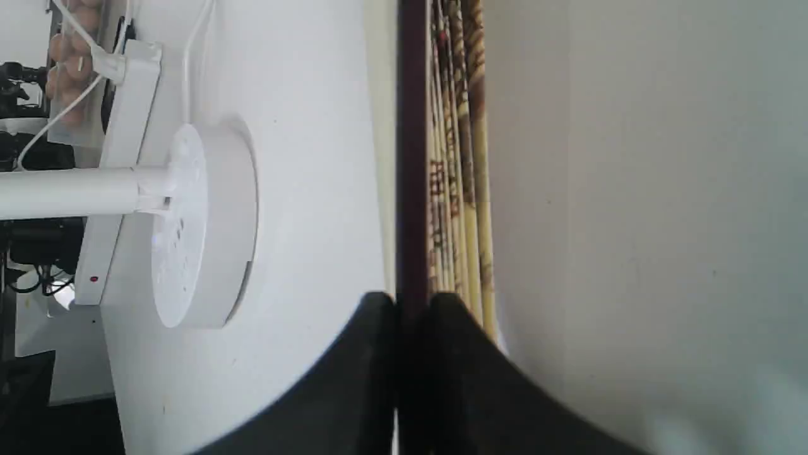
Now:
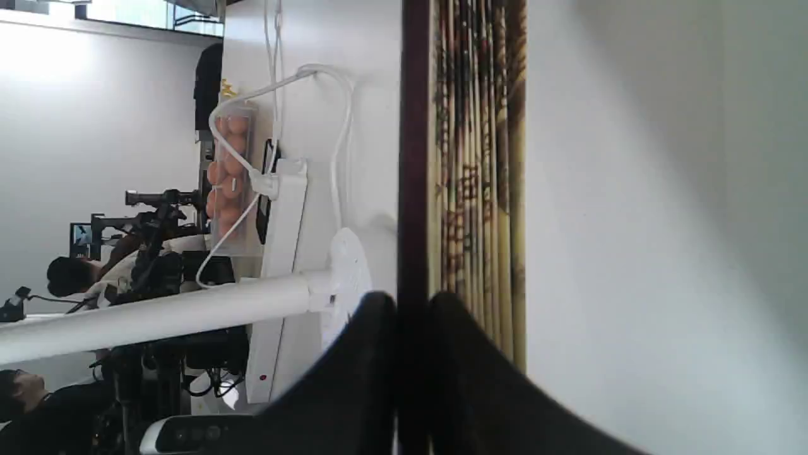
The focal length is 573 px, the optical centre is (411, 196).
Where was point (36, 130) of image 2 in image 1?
out of view
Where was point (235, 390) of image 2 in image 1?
[69, 290]
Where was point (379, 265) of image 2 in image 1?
[223, 171]
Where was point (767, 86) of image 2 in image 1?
[620, 18]
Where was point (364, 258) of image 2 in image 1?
[204, 160]
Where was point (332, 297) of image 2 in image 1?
[166, 199]
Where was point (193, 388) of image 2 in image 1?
[19, 284]
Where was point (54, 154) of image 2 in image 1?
out of view
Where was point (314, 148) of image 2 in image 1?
[171, 33]
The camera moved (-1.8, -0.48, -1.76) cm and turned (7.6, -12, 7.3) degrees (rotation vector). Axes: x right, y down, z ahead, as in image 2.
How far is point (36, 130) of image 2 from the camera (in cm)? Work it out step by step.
Same point in image 1: out of view, so can't triangulate
Estimated depth ≈ 321.2 cm
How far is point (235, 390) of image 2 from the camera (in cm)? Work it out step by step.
Same point in image 1: (69, 290)
Lens distortion: small
Corrected for the turn = (69, 290) rotated by (-7.6, 12, -7.3) degrees = (225, 391)
Parallax in x = 225 − 235 = -10 px
Pixels from centre = 225 − 411 = -186 px
Depth = (focal length × move right − pixels from centre × move ahead) / parallax = (573 × (-1.8) − (-186) × (-1.76)) / (-10) = (-1031.4 − 327.36) / (-10) = -1358.76 / (-10) = 135.9 cm
